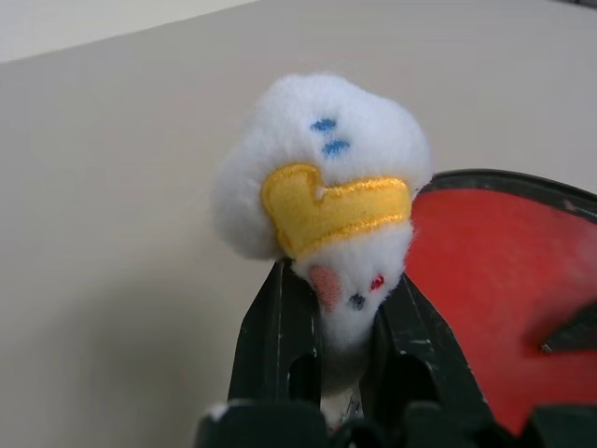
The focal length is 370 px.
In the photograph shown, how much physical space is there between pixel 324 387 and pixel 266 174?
0.04 meters

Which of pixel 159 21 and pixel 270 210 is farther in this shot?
pixel 159 21

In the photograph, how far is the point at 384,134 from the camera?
73 mm

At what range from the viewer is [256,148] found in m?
0.07

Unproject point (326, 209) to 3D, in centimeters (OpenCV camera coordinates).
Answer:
(0.5, -0.3, 6.6)

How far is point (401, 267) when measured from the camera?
0.07m

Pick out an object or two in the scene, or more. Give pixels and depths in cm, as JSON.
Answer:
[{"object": "white charm", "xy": [322, 177], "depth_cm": 6.7}]

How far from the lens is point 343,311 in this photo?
6.8 centimetres

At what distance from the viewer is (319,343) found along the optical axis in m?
0.06

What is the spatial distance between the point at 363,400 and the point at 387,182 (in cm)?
4.2

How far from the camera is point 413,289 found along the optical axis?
7.2cm

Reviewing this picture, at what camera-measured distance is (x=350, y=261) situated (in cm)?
6.6

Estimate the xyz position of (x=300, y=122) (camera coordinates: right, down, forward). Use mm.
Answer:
(1, -21, 72)

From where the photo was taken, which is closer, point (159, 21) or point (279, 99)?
point (279, 99)

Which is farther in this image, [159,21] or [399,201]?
[159,21]

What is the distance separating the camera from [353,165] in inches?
2.67

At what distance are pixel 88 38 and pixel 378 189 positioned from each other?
47.3cm
